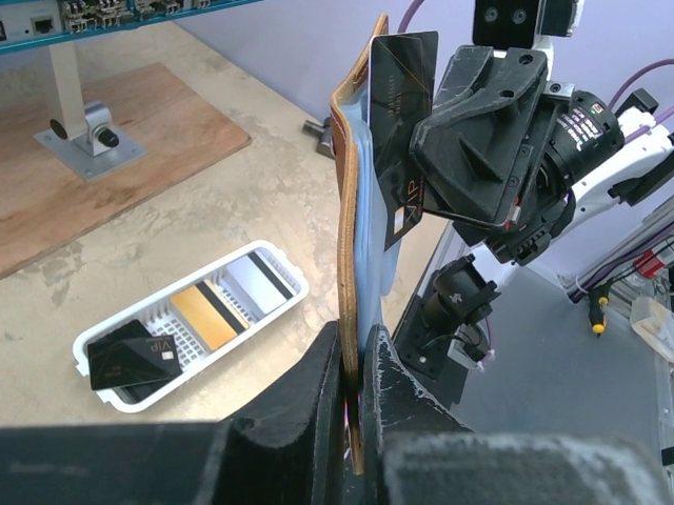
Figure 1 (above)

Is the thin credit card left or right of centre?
left
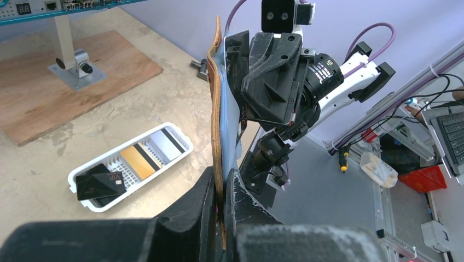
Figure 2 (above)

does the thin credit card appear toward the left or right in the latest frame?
left
